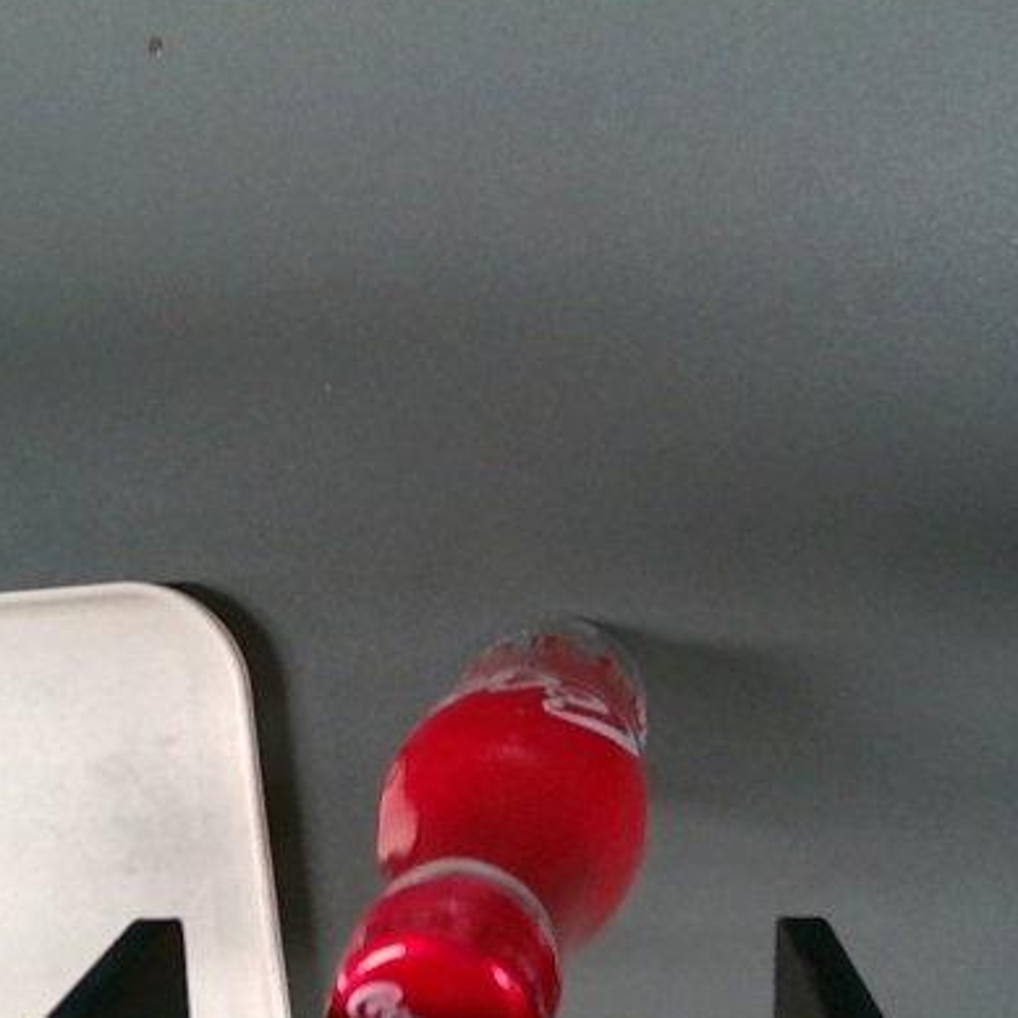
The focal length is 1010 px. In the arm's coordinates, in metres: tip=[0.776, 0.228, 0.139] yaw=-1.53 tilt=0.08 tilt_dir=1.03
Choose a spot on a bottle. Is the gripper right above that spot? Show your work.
Bottle: at (516, 809)
Where the gripper would land: (469, 939)
Gap right in the image ≈ 0.007 m
Gap up in the image ≈ 0.020 m
Image right, in the arm's axes = (cos(yaw), sin(yaw)) = (cos(-1.53), sin(-1.53)) = (0.041, -0.999)
Image up, in the arm's axes = (-sin(yaw), cos(yaw)) = (0.999, 0.041)
Move = gap right · image right + gap up · image up = 0.007 · (0.041, -0.999) + 0.020 · (0.999, 0.041) = (0.020, -0.006) m
Goal = tip + move = (0.776, 0.228) + (0.020, -0.006) = (0.796, 0.222) m
Length of the move = √(0.020² + (-0.006)²) = 0.021 m
Lined up (within 0.02 m)? 0.021 ≥ 0.02, so no
